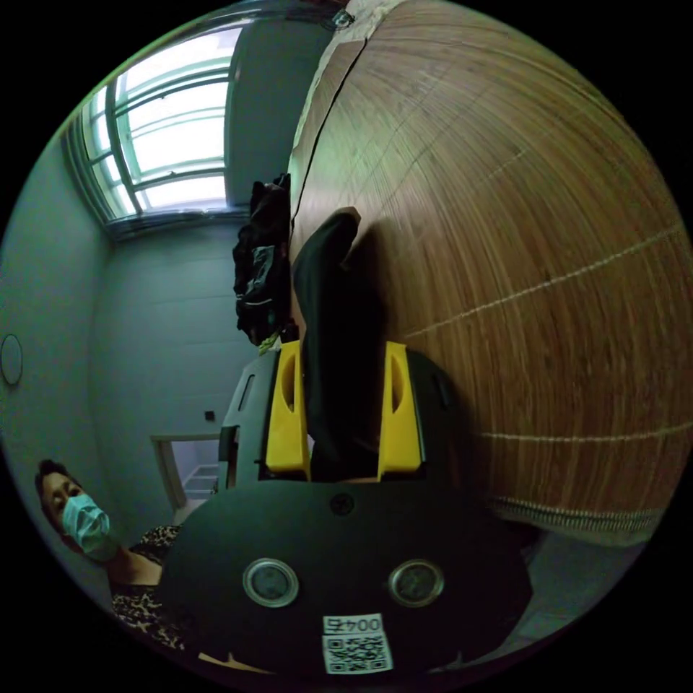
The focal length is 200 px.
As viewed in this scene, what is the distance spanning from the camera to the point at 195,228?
1757 millimetres

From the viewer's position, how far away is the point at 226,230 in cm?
190.8

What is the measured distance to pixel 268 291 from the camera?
90.8 cm

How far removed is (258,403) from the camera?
3.05 inches

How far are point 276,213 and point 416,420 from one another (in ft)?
3.944

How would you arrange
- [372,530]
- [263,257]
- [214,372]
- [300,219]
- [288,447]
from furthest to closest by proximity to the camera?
[214,372], [263,257], [300,219], [288,447], [372,530]

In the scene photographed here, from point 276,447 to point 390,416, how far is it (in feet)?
0.143

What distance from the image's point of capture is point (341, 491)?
47mm

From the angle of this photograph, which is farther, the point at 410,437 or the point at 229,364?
the point at 229,364

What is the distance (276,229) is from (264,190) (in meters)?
0.335

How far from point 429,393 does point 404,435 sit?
0.078 ft

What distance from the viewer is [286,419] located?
0.072 meters

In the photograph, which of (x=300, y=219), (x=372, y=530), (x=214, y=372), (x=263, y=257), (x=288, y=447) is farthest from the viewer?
(x=214, y=372)

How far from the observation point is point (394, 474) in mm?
59

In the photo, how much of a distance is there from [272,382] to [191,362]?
224.4 cm

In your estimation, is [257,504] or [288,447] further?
[288,447]

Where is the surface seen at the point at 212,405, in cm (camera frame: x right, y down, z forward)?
(-135.4, 55.7, 176.9)

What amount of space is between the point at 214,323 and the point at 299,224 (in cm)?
170.7

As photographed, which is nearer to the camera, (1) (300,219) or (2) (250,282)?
(1) (300,219)

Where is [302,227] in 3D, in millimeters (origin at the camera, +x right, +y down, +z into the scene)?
(-133, -394, 569)

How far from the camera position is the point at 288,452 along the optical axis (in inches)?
2.43

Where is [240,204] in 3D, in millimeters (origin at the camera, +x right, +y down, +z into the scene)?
(-1213, -1710, 1808)

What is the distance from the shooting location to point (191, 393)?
1.694 metres
